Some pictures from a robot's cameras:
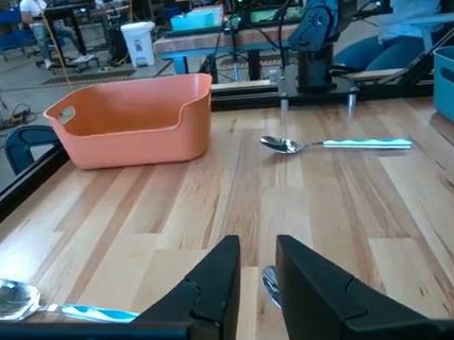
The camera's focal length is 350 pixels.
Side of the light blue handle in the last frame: right.
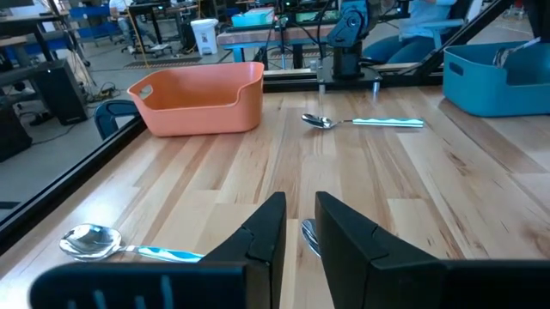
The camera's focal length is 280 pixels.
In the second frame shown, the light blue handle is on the left.
